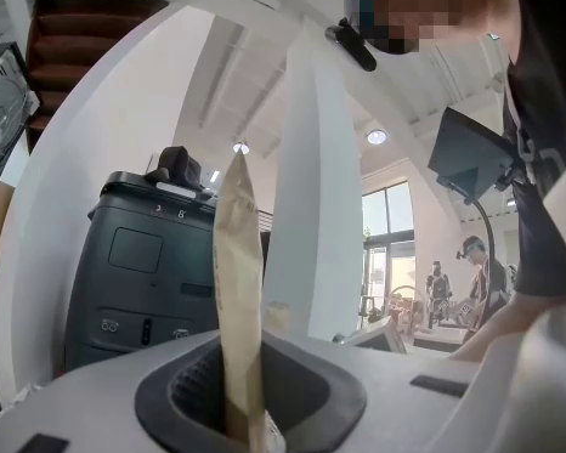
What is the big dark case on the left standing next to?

A white pillar

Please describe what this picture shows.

A wide-angle view of a bright room with white walls shows a tan packet standing upright in front, a dark case on the left and people on the right.

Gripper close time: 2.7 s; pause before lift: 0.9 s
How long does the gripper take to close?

The gripper takes 2.7 s to close.

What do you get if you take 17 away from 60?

Taking 17 away from 60 leaves 43.

Roughly how far is pixel <334, 320> from pixel <132, 213> in the actual scene? (in inches)

26.4 in

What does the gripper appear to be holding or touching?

A thin tan paper-like packet

